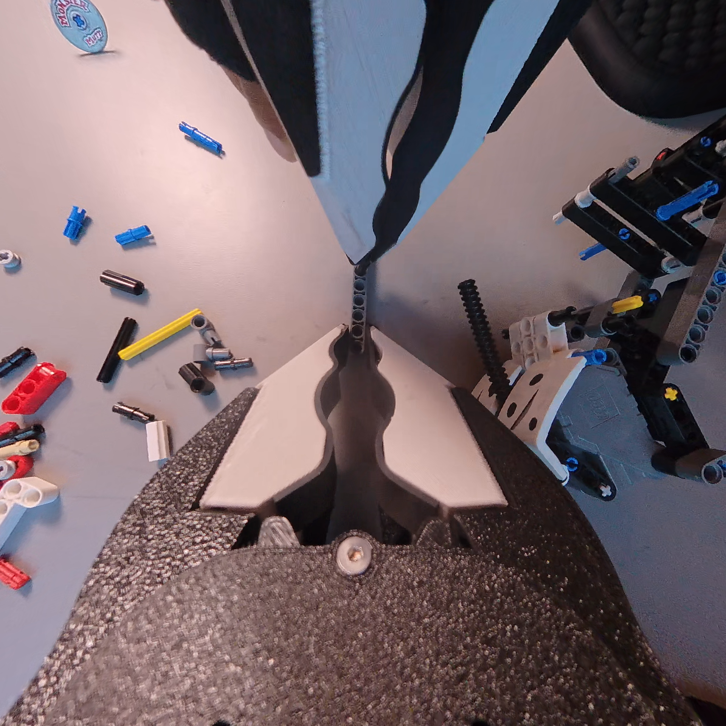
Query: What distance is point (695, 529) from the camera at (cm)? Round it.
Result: about 15 cm
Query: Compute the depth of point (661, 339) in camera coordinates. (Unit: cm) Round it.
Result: about 12 cm
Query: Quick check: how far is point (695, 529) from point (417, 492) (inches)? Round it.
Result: about 7 in
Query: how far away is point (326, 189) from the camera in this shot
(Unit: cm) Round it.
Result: about 9 cm
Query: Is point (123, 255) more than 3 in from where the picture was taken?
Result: yes
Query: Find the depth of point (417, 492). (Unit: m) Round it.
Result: about 0.07 m
